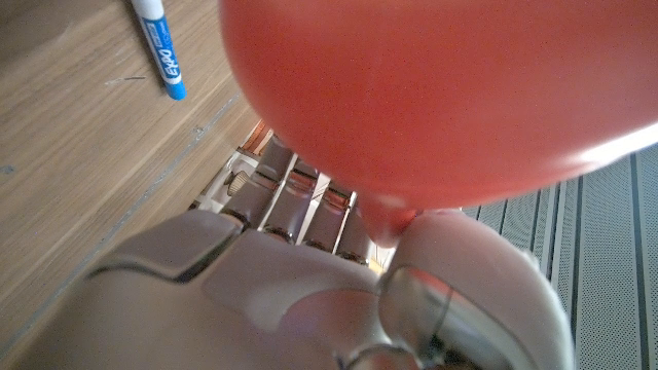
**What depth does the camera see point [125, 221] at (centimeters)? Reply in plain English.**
The distance from the camera to point [125, 221] comes out to 34.4 centimeters.

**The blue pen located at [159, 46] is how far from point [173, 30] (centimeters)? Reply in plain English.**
The straight-line distance between point [173, 30] and the blue pen located at [159, 46] is 3.3 centimeters.

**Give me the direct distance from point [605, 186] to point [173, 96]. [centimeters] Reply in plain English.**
The vector from point [605, 186] to point [173, 96] has a length of 193.6 centimeters.

